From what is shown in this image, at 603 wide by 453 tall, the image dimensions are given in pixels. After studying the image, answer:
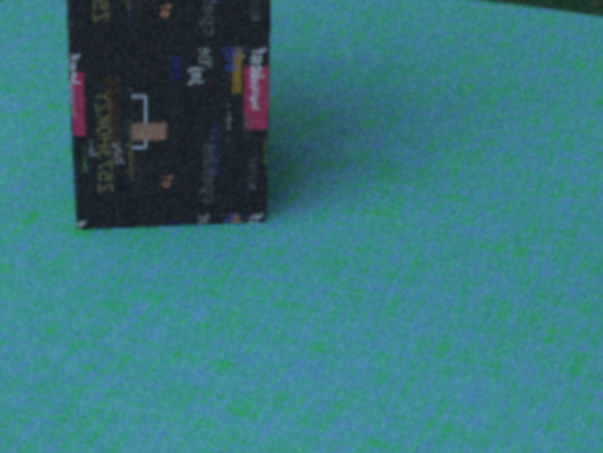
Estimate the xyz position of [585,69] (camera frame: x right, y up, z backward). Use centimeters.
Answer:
(12.5, 6.9, -76.3)

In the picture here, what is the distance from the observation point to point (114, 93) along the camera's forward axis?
0.59 meters

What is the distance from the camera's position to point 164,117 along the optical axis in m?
0.60

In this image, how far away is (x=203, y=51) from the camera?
0.59 meters

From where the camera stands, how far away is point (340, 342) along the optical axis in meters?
0.55

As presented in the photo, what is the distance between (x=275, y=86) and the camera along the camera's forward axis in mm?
738

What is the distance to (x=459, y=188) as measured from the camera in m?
0.65

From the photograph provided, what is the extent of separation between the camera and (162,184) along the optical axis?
60.9cm

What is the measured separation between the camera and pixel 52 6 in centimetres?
82.0

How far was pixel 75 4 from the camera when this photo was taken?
57.3 centimetres
